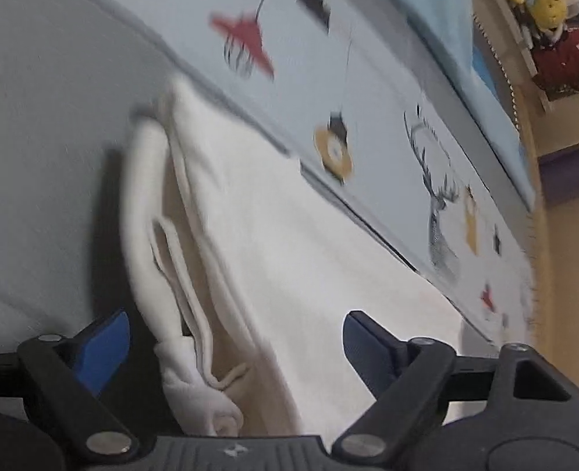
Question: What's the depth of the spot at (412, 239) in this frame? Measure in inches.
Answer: 21.1 inches from the camera.

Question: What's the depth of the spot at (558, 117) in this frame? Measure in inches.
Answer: 59.4 inches from the camera.

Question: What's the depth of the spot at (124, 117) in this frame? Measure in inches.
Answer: 10.1 inches from the camera.

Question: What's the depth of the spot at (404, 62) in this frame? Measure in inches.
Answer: 25.6 inches from the camera.

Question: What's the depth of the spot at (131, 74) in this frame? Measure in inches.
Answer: 10.5 inches from the camera.

